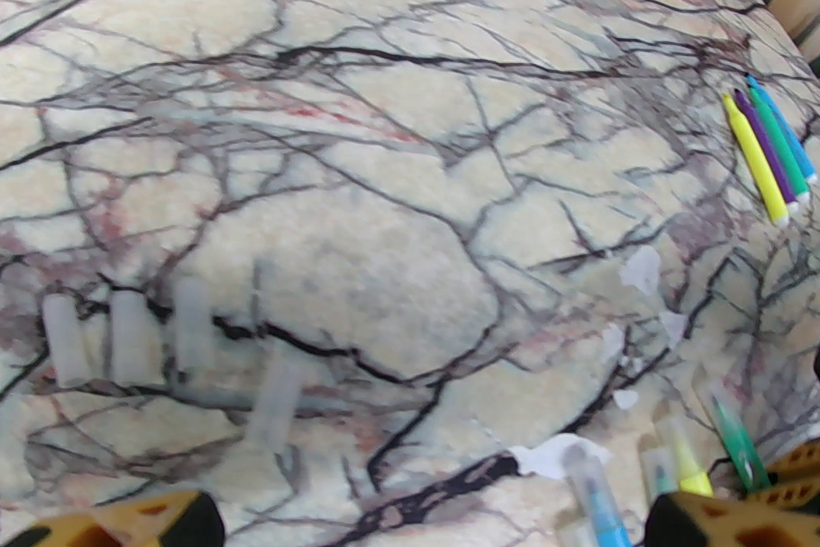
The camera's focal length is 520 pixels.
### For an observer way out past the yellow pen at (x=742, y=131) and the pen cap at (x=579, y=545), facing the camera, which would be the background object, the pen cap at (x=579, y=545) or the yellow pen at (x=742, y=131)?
the pen cap

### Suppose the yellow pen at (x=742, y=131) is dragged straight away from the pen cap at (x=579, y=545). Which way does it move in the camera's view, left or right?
right

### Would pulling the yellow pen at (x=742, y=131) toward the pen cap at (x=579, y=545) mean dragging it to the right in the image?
no

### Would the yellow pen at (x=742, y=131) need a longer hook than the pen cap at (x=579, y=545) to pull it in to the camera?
yes

